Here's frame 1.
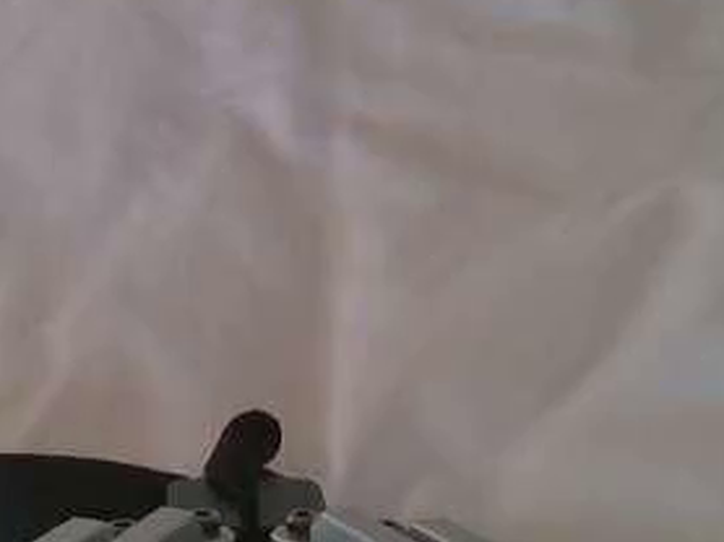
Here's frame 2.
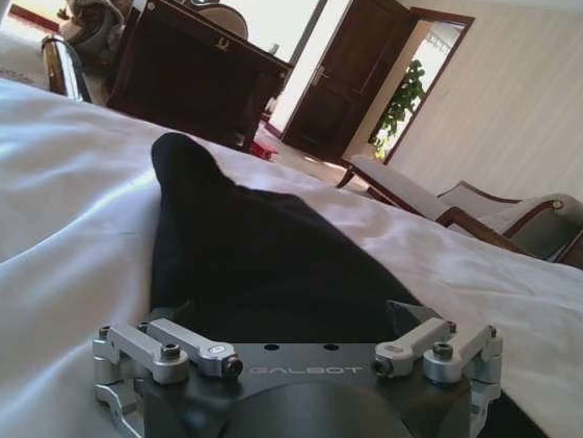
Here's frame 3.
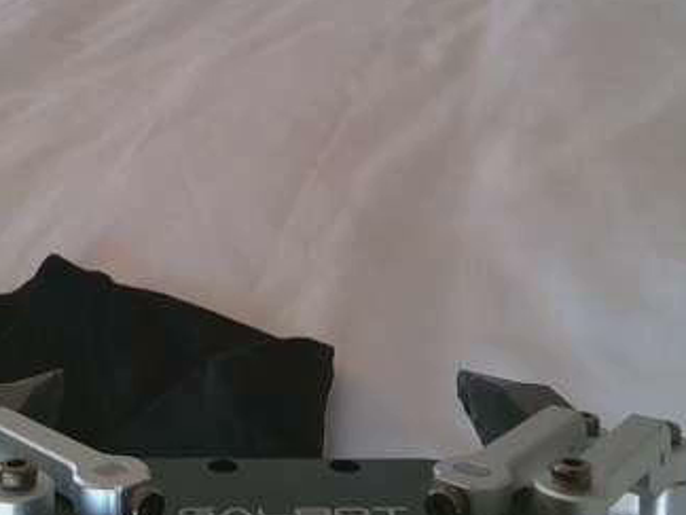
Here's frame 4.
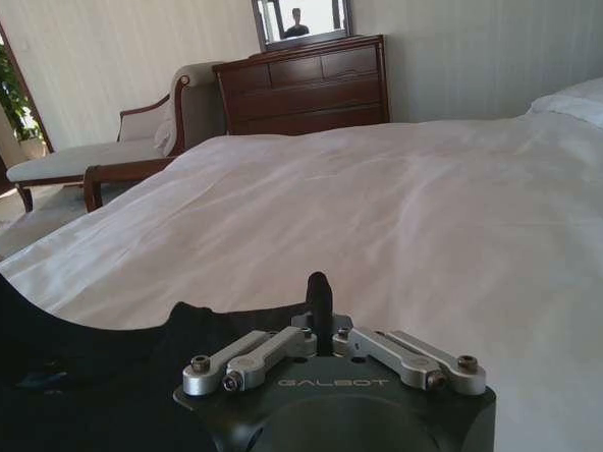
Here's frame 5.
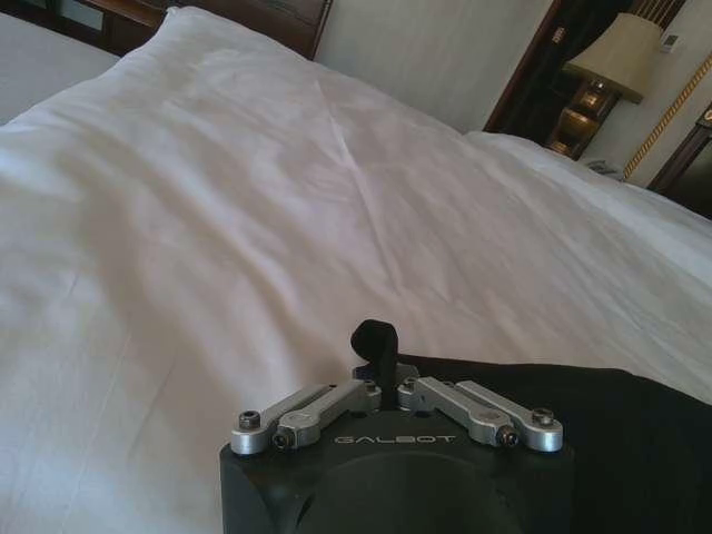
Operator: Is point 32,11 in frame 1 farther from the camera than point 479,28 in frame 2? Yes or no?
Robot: No.
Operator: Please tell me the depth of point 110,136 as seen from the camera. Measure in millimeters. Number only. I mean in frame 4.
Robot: 3694
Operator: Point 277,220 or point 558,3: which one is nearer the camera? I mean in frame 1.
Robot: point 277,220
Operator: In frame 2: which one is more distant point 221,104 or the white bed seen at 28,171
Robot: point 221,104
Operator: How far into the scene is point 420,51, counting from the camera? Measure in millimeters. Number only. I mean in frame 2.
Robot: 4846
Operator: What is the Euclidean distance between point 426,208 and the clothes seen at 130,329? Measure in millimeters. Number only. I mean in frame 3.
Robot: 140
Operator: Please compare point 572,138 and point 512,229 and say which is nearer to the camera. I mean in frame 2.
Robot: point 512,229
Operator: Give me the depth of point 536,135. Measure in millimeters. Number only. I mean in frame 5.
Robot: 3528
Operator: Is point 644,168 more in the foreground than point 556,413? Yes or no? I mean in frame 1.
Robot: No.
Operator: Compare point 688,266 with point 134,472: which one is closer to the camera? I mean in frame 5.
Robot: point 134,472
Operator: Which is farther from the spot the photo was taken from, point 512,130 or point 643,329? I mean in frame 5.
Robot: point 512,130
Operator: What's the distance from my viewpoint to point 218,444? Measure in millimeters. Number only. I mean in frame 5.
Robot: 165
